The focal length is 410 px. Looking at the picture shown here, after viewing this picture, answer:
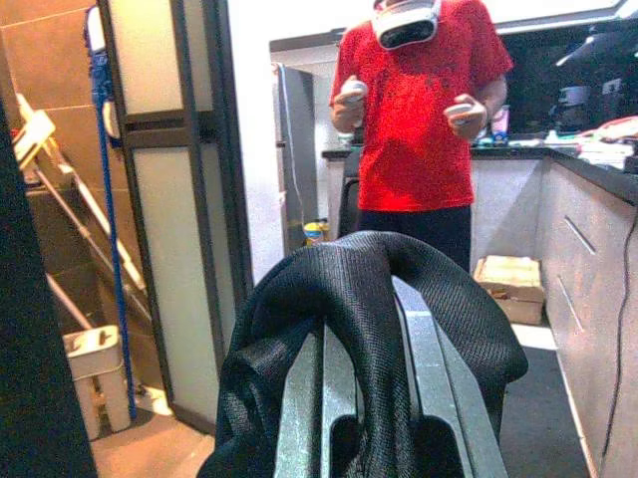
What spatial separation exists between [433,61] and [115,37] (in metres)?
0.866

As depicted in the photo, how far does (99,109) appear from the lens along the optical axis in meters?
1.217

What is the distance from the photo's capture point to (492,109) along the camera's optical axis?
3.548 ft

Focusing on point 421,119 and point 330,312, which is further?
point 421,119

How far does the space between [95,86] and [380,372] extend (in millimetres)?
1396

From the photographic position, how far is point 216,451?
0.114 m

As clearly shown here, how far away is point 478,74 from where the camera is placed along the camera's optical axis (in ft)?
3.495

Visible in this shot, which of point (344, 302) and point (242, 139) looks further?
point (242, 139)

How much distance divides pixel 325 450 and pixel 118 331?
1.539 meters

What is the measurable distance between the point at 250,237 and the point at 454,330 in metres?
1.146

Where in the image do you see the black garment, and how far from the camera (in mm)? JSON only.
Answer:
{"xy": [370, 300], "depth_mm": 85}

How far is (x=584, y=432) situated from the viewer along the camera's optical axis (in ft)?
3.641

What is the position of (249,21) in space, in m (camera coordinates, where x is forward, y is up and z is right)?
(1.140, 0.610, -0.200)

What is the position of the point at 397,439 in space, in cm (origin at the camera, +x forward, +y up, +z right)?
(6.8, -3.5, 1.3)

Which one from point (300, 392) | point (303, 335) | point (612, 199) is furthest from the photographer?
point (612, 199)

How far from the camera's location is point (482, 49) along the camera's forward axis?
104.1cm

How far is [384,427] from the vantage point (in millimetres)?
69

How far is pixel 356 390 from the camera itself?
0.074m
